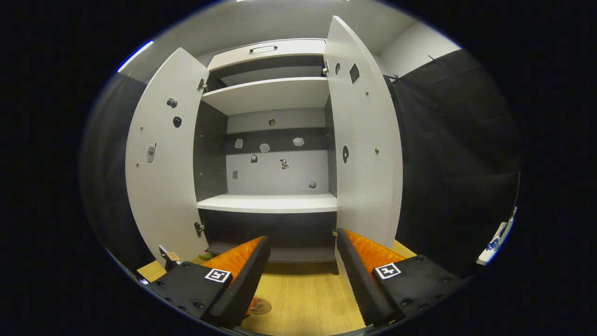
[request] Is the point at [225, 231] more distant from the camera than 40 cm?
[reply] Yes
[request] the depth at the point at [197, 266]?
[reply] I'd estimate 6 cm.
[request] how far is the point at [296, 98] from the point at [393, 159] in real life
[reply] My estimate is 55 cm.
[request] If I'm looking through this camera, how far away is the point at [419, 109]?
[reply] Somewhere near 76 cm.
